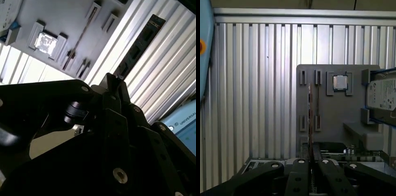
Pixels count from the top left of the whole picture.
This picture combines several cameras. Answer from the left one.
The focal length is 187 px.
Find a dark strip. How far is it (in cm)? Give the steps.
Pixel: (140, 47)
Opposite edges: (120, 76), (159, 17)
Apparent size = √((159 - 120)² + (76 - 17)²) = 71 px
Physical size ≈ 5.3 cm
Distance from the camera = focal length × physical size / apparent size = 187 × 5.3 / 71 = 14.0 cm
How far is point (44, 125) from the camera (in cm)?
9.3
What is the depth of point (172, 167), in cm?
7.6
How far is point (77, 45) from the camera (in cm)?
37.5
